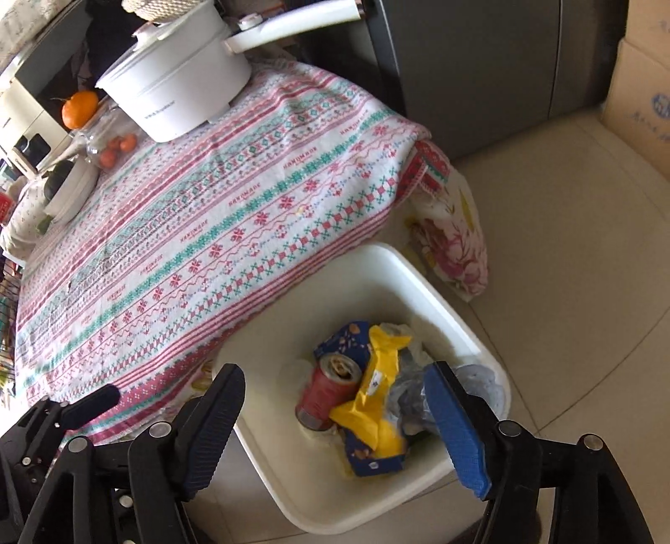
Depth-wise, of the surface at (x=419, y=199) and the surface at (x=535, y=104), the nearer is the surface at (x=419, y=199).
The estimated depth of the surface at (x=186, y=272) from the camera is 30 cm.
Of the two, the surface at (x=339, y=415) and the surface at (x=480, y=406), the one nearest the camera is the surface at (x=480, y=406).
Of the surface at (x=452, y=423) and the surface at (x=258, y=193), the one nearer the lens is the surface at (x=452, y=423).
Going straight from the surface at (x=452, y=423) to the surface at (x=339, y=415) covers 28 cm.
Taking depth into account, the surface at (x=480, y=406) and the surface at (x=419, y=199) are 27 cm apart.
